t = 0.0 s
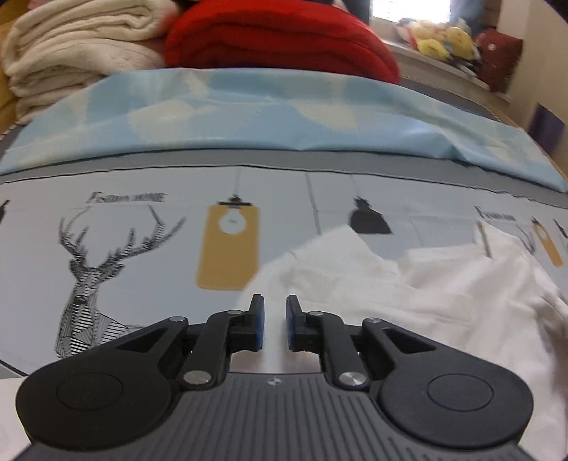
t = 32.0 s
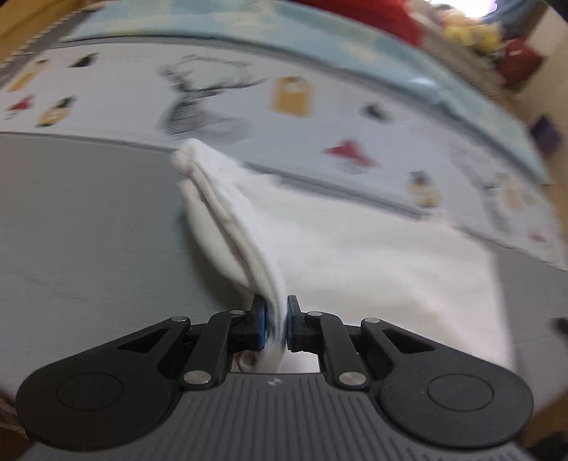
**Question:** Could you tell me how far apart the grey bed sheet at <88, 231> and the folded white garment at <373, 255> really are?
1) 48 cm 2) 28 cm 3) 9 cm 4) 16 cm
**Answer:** 2) 28 cm

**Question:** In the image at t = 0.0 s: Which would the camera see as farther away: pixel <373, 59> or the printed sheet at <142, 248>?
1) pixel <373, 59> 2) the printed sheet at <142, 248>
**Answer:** 1) pixel <373, 59>

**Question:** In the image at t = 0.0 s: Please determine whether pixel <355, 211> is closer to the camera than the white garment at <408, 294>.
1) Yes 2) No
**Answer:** 2) No

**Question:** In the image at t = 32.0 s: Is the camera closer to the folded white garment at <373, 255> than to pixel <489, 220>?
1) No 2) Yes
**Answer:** 2) Yes

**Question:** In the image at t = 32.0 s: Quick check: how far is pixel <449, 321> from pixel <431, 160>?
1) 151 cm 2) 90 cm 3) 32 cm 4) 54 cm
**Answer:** 3) 32 cm

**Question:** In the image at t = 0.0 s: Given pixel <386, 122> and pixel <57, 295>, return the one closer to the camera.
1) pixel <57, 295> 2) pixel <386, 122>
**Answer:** 1) pixel <57, 295>

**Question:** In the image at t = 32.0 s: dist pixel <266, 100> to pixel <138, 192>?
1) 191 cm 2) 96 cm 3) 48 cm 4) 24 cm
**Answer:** 4) 24 cm

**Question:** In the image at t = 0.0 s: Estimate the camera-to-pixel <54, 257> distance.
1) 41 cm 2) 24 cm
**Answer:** 2) 24 cm

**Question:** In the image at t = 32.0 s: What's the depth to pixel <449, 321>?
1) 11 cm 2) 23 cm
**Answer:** 2) 23 cm

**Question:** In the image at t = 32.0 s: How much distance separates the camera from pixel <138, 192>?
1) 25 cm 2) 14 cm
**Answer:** 1) 25 cm

